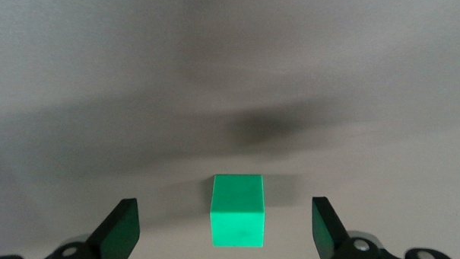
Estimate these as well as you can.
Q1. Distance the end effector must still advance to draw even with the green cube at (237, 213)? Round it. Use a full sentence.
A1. Along the gripper's pointing direction, the green cube at (237, 213) lies ahead of the fingertips by 3 centimeters.

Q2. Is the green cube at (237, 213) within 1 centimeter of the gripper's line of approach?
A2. No

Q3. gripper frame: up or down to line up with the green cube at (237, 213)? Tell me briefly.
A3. The gripper should go down.

